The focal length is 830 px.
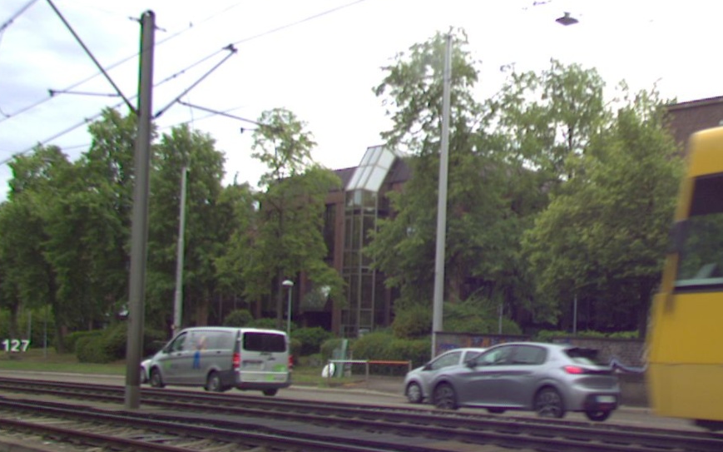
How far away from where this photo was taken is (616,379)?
43.5 feet

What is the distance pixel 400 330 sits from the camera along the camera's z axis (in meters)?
40.5

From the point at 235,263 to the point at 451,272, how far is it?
1257 cm

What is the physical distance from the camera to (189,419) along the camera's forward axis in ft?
54.7

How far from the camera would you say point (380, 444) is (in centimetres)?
1092

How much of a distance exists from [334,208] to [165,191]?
9406 mm

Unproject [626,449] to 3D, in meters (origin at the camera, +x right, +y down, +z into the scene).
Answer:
(3.57, 2.92, 10.67)

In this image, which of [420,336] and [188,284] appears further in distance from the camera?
[188,284]

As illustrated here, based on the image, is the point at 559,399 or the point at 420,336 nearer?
the point at 559,399

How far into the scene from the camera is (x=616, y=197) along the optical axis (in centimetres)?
2139

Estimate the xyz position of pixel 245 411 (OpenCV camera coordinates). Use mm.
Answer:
(-2400, 3814, 17872)

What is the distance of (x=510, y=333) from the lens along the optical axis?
33.3 m

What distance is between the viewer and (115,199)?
175ft

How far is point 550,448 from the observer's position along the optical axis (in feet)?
32.6

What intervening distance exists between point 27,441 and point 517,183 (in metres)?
31.4

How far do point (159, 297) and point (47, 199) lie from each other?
13011 millimetres

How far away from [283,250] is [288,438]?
1195 inches

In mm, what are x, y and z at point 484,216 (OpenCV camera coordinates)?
(5121, -404, 34267)

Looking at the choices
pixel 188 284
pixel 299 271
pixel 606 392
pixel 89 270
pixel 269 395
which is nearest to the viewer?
pixel 606 392

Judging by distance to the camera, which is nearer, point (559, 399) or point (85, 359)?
point (559, 399)

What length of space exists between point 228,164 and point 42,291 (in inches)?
739

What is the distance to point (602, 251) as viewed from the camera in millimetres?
21992

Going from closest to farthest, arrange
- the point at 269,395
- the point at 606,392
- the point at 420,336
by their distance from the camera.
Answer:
the point at 606,392 → the point at 269,395 → the point at 420,336
